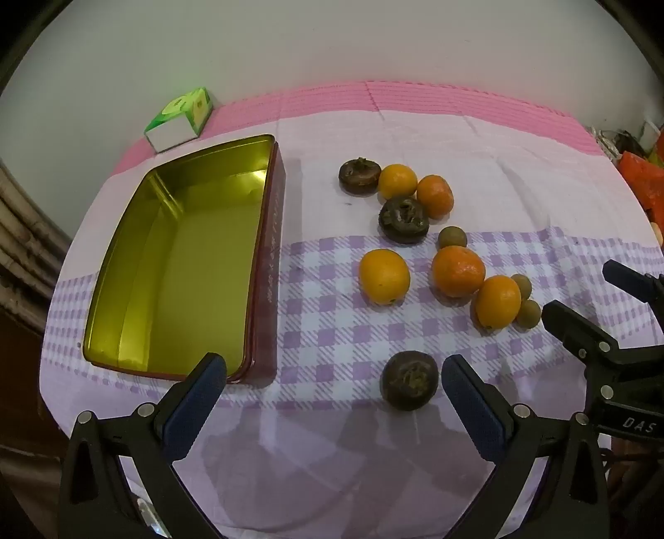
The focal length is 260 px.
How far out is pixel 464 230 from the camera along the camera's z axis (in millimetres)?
226

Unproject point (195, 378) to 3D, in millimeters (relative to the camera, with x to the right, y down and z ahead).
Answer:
(-50, 36, 78)

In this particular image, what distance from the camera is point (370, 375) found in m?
0.174

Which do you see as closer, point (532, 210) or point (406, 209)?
point (406, 209)

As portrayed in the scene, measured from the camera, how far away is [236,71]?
34.8 cm

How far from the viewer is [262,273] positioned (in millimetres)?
170

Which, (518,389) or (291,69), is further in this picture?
(291,69)

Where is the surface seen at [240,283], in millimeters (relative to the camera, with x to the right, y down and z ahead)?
(-81, 3, 215)

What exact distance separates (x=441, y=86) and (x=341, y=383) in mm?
588

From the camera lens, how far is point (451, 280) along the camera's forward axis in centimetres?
17.3

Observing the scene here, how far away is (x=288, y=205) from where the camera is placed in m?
0.253

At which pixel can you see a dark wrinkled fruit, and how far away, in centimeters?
(410, 379), 15.1 centimeters

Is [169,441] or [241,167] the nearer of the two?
[169,441]

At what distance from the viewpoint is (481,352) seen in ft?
0.570

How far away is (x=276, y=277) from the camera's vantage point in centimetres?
20.8

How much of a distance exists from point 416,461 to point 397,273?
0.141m

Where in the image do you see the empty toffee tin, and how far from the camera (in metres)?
(266,265), 0.181 metres

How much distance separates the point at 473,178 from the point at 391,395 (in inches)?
10.36

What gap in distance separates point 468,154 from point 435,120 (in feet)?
0.316
